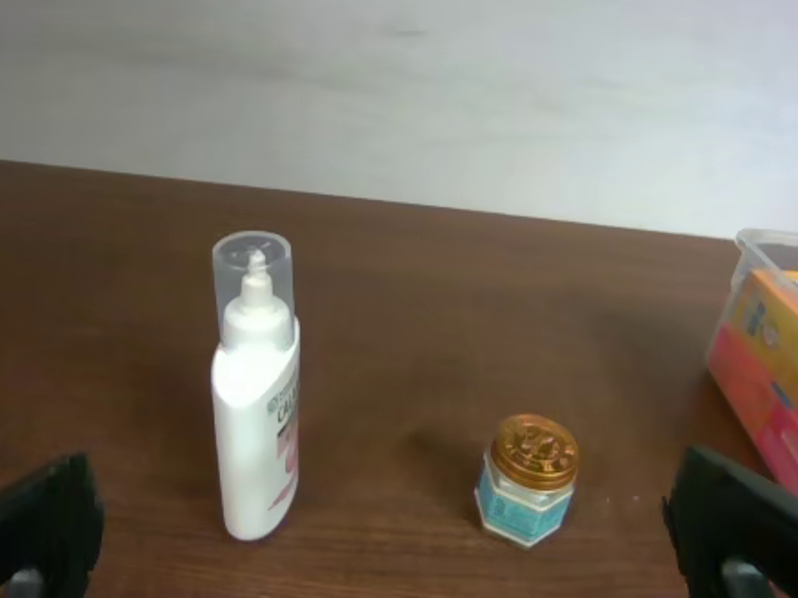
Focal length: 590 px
Does the white bottle stretch wider than 7 cm? (yes/no)
Answer: no
Which one is closer up, the white bottle or the small gold-lidded jar?
Answer: the white bottle
